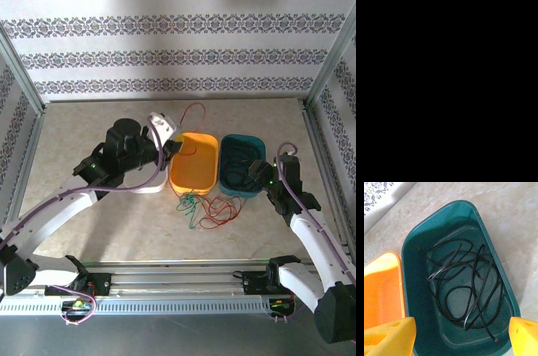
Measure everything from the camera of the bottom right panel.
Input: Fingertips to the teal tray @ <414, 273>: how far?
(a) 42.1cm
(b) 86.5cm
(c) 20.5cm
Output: (c) 20.5cm
